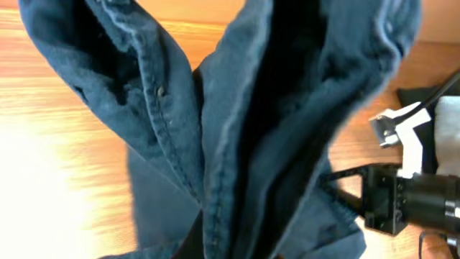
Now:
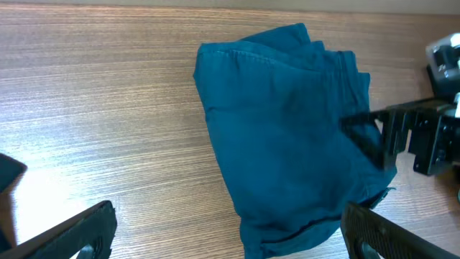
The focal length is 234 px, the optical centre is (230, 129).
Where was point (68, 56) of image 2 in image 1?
out of view
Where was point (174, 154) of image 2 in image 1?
[108, 191]
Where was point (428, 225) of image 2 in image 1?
out of view
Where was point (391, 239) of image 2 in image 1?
on the gripper
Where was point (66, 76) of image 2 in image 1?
out of view
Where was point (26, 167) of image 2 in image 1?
out of view
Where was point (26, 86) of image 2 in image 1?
out of view
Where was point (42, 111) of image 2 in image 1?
out of view
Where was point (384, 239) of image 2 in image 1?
on the gripper
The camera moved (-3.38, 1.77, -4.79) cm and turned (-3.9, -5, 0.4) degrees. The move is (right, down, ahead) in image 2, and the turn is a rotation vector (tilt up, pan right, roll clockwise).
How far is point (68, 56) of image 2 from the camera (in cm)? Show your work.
Same point in image 1: out of view, so can't triangulate
Estimated depth ≈ 32.4 cm
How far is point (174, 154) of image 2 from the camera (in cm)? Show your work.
Same point in image 1: (108, 191)
Lens distortion: small
Without the rotation = (108, 191) rotated by (3.9, 5, -0.4) degrees = (135, 173)
Parallax in x = 135 - 174 = -39 px
Pixels from centre = 135 - 230 = -95 px
Depth = (focal length × move right - pixels from centre × move ahead) / parallax = (234 × (-3.38) - (-95) × (-4.79)) / (-39) = (-790.92 - 455.05) / (-39) = -1245.97 / (-39) = 31.9 cm
